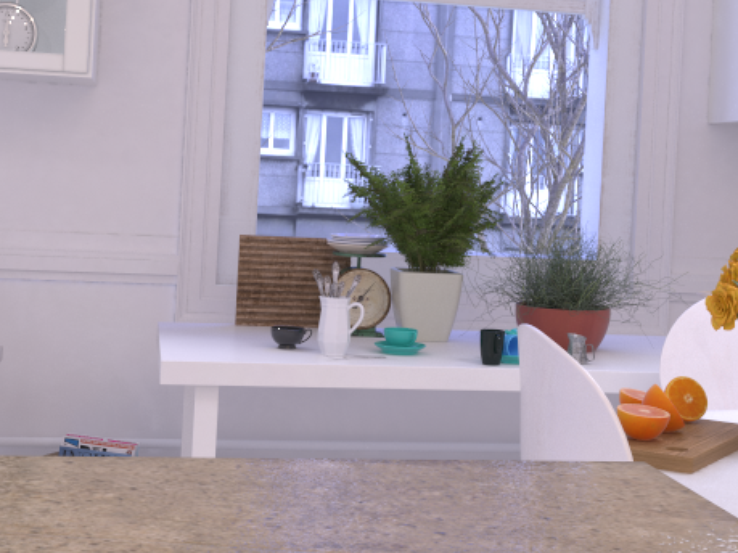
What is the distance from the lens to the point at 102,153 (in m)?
3.97

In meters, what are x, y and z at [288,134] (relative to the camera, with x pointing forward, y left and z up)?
(7.39, 0.42, 0.74)

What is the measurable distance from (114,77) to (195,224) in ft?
1.52

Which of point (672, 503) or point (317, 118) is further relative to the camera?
point (317, 118)

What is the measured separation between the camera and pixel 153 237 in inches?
158

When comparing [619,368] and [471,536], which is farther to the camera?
[619,368]

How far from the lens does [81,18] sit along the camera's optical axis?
140 inches

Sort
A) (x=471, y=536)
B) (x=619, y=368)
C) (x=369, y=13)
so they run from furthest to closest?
(x=369, y=13)
(x=619, y=368)
(x=471, y=536)

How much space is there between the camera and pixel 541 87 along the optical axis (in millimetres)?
7572

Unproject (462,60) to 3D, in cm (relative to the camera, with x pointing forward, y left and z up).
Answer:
(749, -49, 115)

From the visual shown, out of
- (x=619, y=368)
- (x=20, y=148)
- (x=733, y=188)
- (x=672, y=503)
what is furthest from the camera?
(x=733, y=188)

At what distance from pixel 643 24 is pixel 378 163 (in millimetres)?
3360

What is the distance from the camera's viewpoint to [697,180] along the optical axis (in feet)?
13.9

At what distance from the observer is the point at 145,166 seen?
3995mm

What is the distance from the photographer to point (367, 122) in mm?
7445

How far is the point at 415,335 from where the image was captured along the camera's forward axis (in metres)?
3.29

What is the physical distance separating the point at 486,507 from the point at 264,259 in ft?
9.60

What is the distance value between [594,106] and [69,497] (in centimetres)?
365

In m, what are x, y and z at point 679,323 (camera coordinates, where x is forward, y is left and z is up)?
(3.03, -0.66, -0.10)

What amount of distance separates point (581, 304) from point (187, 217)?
1174 mm

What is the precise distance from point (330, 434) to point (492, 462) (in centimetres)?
317

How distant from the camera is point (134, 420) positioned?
4.05 metres

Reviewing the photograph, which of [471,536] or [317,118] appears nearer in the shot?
[471,536]
